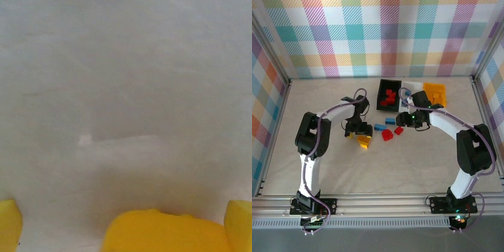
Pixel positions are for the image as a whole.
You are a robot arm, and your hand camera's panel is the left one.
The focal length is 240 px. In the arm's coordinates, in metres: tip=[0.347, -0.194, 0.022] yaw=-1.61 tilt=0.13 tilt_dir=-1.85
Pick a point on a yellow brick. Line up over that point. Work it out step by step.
Yellow brick: at (165, 239)
Where the gripper would land: (124, 212)
Gap right in the picture ~ 0.013 m
Gap up in the picture ~ -0.002 m
Picture right, in the arm's axes = (cos(yaw), sin(yaw)) = (cos(-1.61), sin(-1.61)) = (-0.039, -0.999)
Picture up, in the arm's axes = (-sin(yaw), cos(yaw)) = (0.999, -0.039)
Move = gap right * picture right + gap up * picture up = 0.013 * (-0.039, -0.999) + (-0.002) * (0.999, -0.039) = (-0.003, -0.013) m
New position = tip + move = (0.347, -0.194) + (-0.003, -0.013) = (0.344, -0.207) m
Length of the move = sqrt((-0.003)**2 + (-0.013)**2) = 0.013 m
Lined up already (within 0.02 m)? 0.013 < 0.02, so yes
